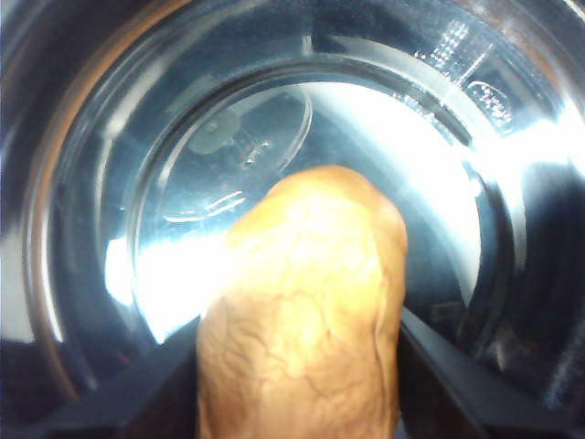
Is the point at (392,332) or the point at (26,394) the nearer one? point at (392,332)
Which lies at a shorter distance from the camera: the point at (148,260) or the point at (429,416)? point at (429,416)
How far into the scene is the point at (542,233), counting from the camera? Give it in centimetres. 13.0
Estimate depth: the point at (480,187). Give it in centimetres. 14.7
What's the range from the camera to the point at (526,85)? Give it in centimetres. 12.2
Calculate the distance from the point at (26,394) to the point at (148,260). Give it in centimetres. 5.4
